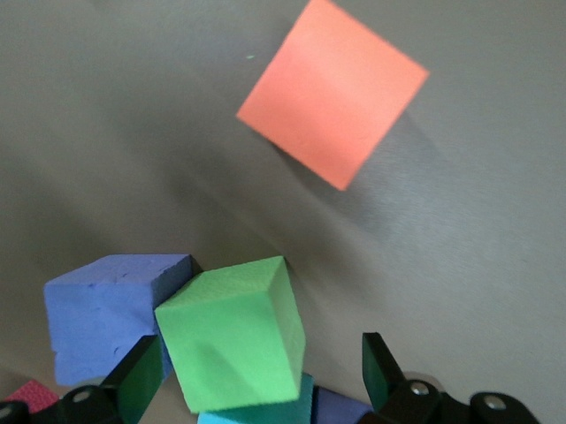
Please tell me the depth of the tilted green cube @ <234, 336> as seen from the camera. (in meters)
Roughly 0.165 meters from the viewpoint.
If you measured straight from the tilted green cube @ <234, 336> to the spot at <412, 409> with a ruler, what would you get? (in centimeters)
Estimated: 9.3 centimeters.
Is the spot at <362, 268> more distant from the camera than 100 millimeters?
Yes
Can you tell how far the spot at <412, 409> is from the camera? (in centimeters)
That's 9.4 centimeters.
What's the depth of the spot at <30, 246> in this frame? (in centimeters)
I'd estimate 24.0 centimeters.
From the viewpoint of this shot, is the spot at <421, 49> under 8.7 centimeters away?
No
